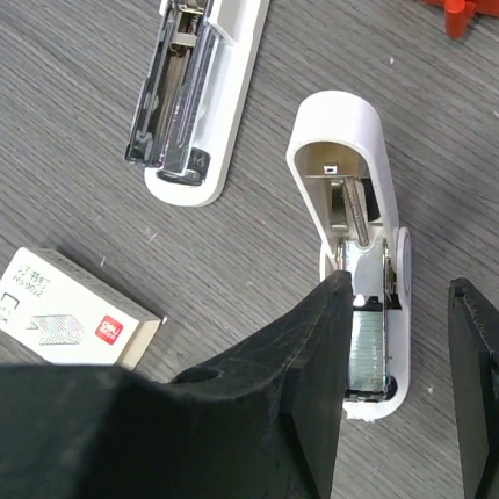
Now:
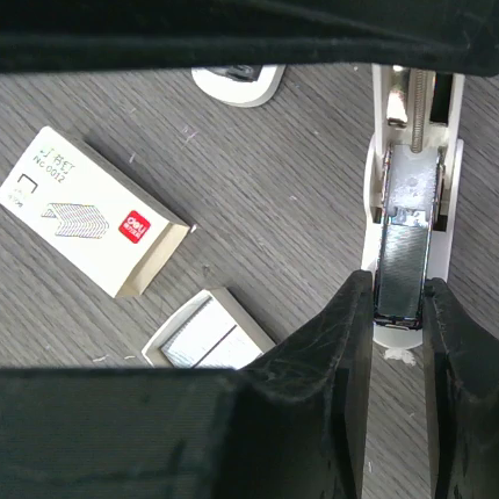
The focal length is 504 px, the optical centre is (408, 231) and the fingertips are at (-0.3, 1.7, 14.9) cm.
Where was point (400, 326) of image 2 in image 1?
[368, 400]
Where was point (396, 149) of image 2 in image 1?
[345, 245]
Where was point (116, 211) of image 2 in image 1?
[91, 318]
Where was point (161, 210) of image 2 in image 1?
[133, 309]
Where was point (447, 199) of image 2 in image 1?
[395, 280]
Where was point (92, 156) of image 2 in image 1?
[65, 267]
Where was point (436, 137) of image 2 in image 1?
[378, 232]
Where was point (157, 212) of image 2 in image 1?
[128, 314]
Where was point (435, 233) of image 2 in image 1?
[390, 311]
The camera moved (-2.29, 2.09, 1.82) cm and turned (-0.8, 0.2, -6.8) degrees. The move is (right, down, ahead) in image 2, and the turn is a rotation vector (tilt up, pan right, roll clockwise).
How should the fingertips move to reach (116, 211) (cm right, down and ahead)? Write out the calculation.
In image 1: (91, 318)
Lens distortion: small
Corrected for the turn = (91, 318) rotated by (0.8, -0.2, 6.8) degrees = (81, 273)
Shift in y = 273 - 211 = 62 px
Pixels from centre = 273 - 231 = 42 px
Depth = (focal length · move down - pixels from centre · move ahead) / shift = (504 · 2.09 - 42 · 1.82) / 62 = (1053.36 - 76.44) / 62 = 976.92 / 62 = 15.8 cm
Right of the camera = (x - centre x) · depth / focal length = (116 - 408) · 15.8 / 504 = -9.2 cm
Down from the camera = (y - centre y) · depth / focal length = (211 - 231) · 15.8 / 504 = -0.6 cm
From the fingertips = (right, down, depth) - fingertips = (-9.2, -0.6, 15.8) - (-0.3, 1.7, 14.9) = (-8.9, -2.3, 0.9) cm
Is that point where the fingertips would close? no
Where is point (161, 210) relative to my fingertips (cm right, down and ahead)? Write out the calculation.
In image 1: (133, 309)
Lens distortion: small
Corrected for the turn = (133, 309) rotated by (0.8, -0.2, 6.8) degrees = (124, 269)
Shift in y = 269 - 210 = 59 px
Pixels from centre = 269 - 231 = 38 px
Depth = (focal length · move down - pixels from centre · move ahead) / shift = (504 · 2.09 - 38 · 1.82) / 59 = (1053.36 - 69.16) / 59 = 984.2 / 59 = 16.7 cm
Right of the camera = (x - centre x) · depth / focal length = (161 - 408) · 16.7 / 504 = -8.2 cm
Down from the camera = (y - centre y) · depth / focal length = (210 - 231) · 16.7 / 504 = -0.7 cm
From the fingertips = (right, down, depth) - fingertips = (-8.2, -0.7, 16.7) - (-0.3, 1.7, 14.9) = (-7.9, -2.4, 1.8) cm
Is that point where the fingertips would close? no
